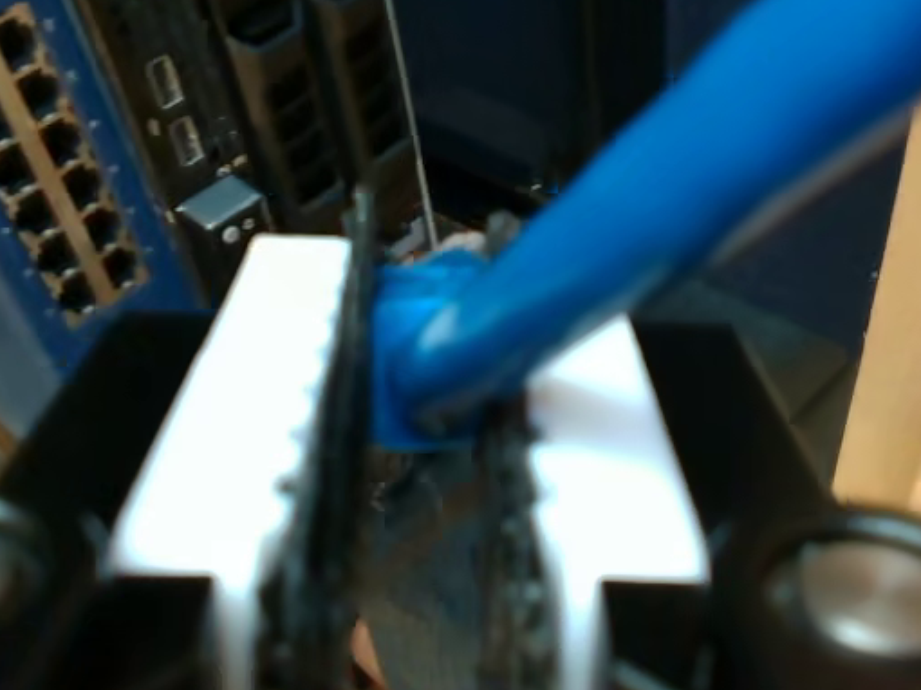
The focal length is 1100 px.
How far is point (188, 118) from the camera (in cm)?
29.2
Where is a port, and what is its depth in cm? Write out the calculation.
Position in the image: (159, 71)
Opposite edges: (156, 57), (172, 105)
Size in the image = sqrt((172 - 156)^2 + (105 - 57)^2) = 51 px
Actual size ≈ 1.3 cm
Distance = focal length * actual size / size in the image = 1100 * 1.3 / 51 = 28.0 cm
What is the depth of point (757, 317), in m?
0.51
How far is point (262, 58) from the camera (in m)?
0.30
